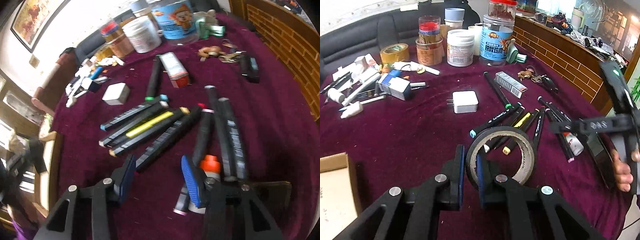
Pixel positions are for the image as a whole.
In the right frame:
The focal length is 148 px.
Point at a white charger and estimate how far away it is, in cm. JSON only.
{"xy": [465, 102], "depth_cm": 31.3}
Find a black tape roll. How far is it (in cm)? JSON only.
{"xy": [501, 155], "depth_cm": 25.5}
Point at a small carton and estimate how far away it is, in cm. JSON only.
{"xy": [511, 84], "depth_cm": 36.9}
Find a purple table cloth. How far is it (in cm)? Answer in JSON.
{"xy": [399, 137], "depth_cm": 26.3}
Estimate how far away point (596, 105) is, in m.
0.740
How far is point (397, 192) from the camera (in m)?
0.063
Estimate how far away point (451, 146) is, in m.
0.262
